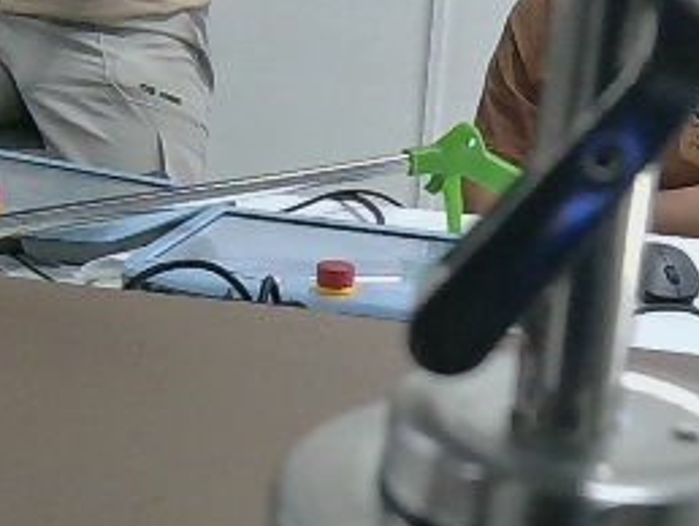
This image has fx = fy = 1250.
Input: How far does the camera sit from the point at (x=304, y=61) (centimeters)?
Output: It's about 254.4 centimeters away.
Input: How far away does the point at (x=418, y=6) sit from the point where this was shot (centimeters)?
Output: The camera is 249.0 centimeters from the point at (x=418, y=6).
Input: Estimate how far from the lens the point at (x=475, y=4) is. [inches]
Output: 97.4 inches or so.
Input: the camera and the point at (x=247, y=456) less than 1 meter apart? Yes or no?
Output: yes
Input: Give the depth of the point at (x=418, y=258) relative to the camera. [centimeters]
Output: Roughly 104.9 centimeters.
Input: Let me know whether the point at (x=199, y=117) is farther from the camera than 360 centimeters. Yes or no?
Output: no
